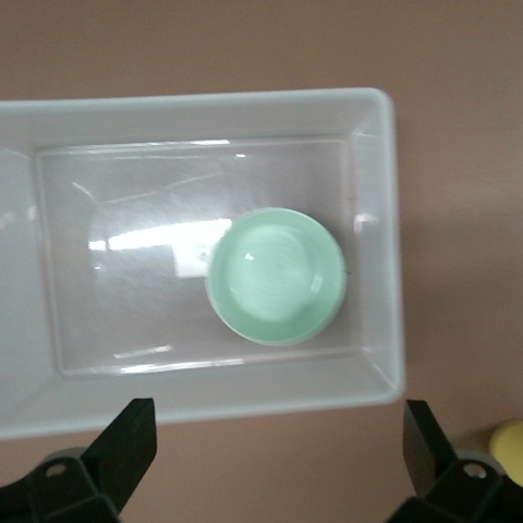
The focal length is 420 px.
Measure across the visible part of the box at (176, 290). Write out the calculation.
Real size ≈ 23.8 cm
Endpoints: (169, 97), (182, 420)
Apparent size = √((182 − 169)² + (420 − 97)²) = 323 px
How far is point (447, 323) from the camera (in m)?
0.43
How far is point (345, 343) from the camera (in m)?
0.43
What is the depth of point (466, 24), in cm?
41.5
